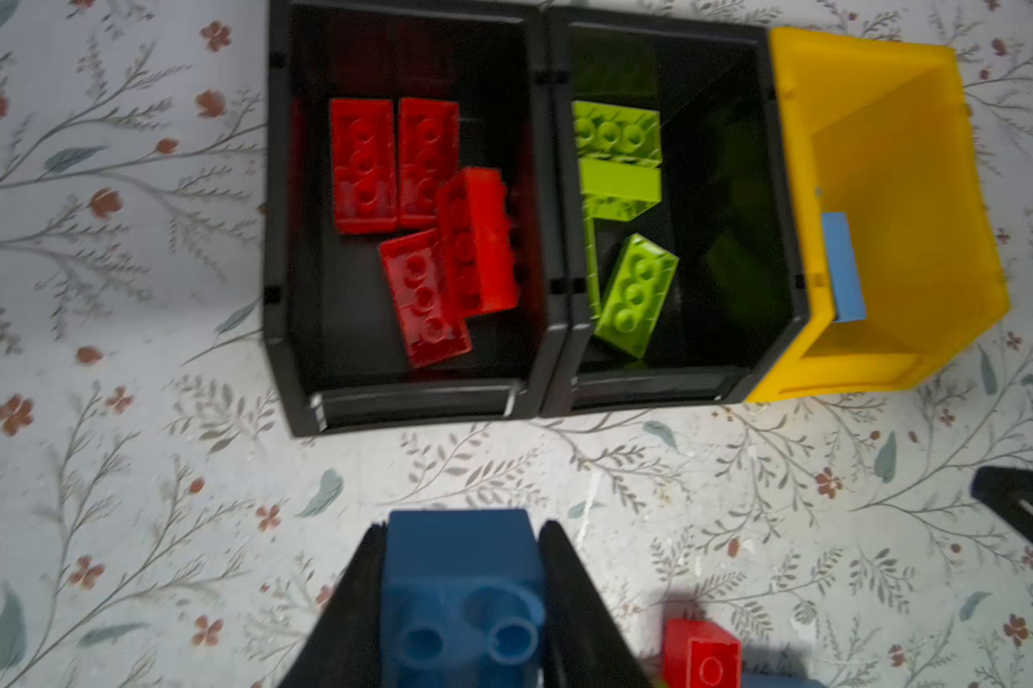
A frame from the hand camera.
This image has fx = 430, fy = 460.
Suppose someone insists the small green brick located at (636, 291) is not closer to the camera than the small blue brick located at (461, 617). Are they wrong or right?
right

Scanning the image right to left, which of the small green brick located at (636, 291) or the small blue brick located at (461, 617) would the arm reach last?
the small blue brick

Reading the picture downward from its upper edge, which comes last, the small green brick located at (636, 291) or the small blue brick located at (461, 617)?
the small blue brick

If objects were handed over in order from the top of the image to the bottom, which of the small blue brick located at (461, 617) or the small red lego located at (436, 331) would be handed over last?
the small blue brick

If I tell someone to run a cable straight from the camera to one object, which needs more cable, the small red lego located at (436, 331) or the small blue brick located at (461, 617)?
the small red lego

